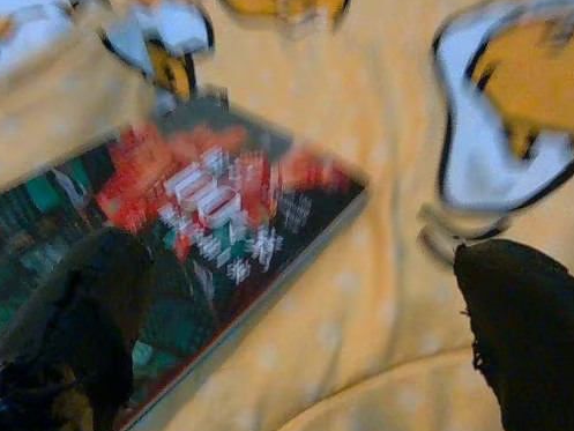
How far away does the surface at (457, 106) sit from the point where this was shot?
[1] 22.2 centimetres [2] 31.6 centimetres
2
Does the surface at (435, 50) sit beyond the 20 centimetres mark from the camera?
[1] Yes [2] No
1
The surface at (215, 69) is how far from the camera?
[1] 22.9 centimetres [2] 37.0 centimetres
2
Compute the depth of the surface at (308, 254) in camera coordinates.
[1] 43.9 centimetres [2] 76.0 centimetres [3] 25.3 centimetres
3
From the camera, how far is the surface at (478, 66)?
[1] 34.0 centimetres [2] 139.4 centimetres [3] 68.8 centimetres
1
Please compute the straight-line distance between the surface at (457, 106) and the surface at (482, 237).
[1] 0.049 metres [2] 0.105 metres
2
